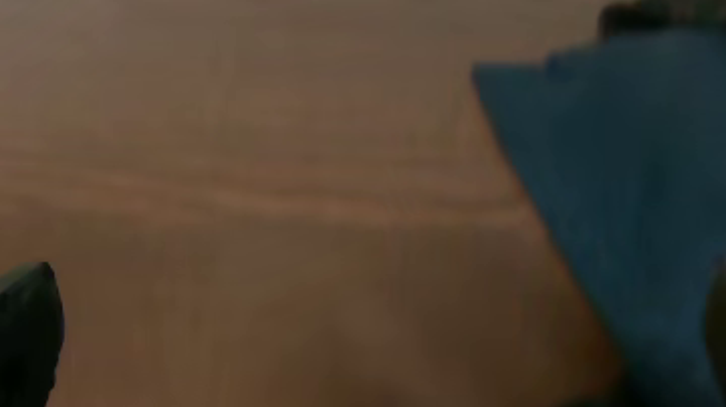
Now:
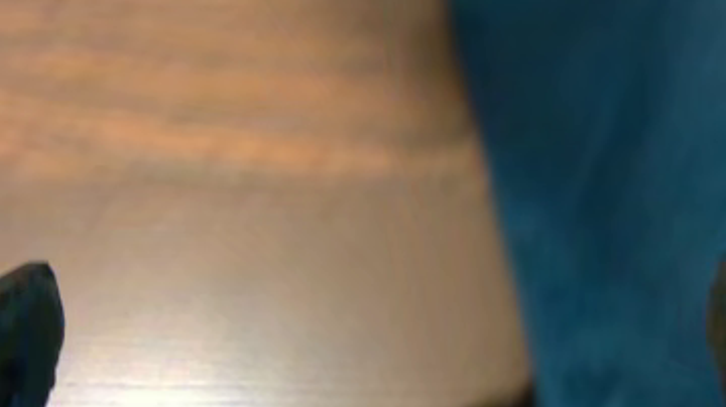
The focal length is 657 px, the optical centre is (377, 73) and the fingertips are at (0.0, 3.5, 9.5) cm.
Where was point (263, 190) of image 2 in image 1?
[354, 233]
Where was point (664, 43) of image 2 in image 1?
[668, 146]
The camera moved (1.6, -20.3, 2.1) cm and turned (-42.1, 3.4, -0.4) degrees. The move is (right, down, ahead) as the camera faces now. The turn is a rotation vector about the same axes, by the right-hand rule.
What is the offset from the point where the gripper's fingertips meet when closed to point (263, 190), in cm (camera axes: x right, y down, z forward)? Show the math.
Match in image 1: (354, 233)
Lens distortion: small
Corrected for the turn = (354, 233) rotated by (42.1, -3.4, 0.4) degrees = (309, -283)
Parallax in y = -283 - 190 = -473 px
Pixels from centre = -283 - 73 = -356 px
Depth = (focal length * move down - pixels from centre * move ahead) / parallax = (657 * (-20.3) - (-356) * 2.1) / (-473) = (-13337.1 - (-747.6)) / (-473) = -12589.5 / (-473) = 26.6 cm
Right of the camera = (x - centre x) * depth / focal length = (263 - 377) * 26.6 / 657 = -4.6 cm
Down from the camera = (y - centre y) * depth / focal length = (190 - 73) * 26.6 / 657 = 4.7 cm
From the fingertips = (right, down, depth) - fingertips = (-4.6, 4.7, 26.6) - (0.0, 3.5, 9.5) = (-4.6, 1.2, 17.1) cm
Between the fingers? no
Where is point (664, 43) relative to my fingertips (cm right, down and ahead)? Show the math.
Match in image 1: (668, 146)
Lens distortion: small
Corrected for the turn = (668, 146) rotated by (42.1, -3.4, 0.4) degrees = (680, -392)
Parallax in y = -392 - 43 = -435 px
Pixels from centre = -392 - 73 = -465 px
Depth = (focal length * move down - pixels from centre * move ahead) / parallax = (657 * (-20.3) - (-465) * 2.1) / (-435) = (-13337.1 - (-976.5)) / (-435) = -12360.6 / (-435) = 28.4 cm
Right of the camera = (x - centre x) * depth / focal length = (664 - 377) * 28.4 / 657 = 12.4 cm
Down from the camera = (y - centre y) * depth / focal length = (43 - 73) * 28.4 / 657 = -1.3 cm
From the fingertips = (right, down, depth) - fingertips = (12.4, -1.3, 28.4) - (0.0, 3.5, 9.5) = (12.4, -4.8, 18.9) cm
Between the fingers? no
